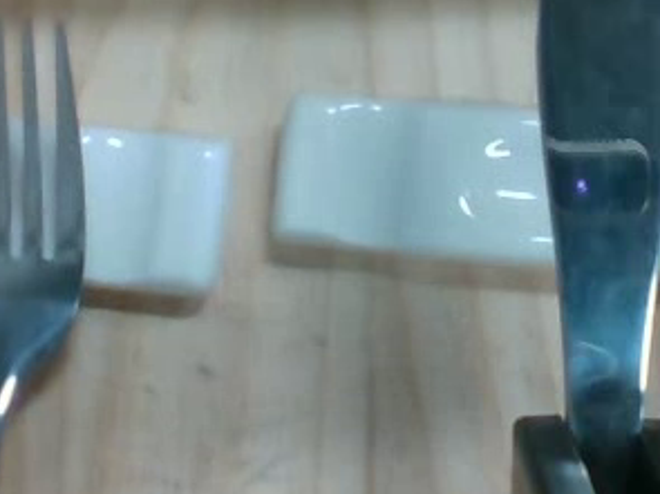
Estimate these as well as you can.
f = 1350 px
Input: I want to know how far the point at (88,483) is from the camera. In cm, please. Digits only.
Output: 28.0
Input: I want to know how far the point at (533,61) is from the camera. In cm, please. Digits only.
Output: 29.8
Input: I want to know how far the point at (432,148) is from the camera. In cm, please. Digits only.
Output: 28.7
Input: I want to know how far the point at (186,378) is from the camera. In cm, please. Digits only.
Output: 28.5
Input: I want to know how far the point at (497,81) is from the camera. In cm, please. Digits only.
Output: 29.8
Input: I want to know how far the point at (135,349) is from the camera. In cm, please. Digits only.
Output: 28.6
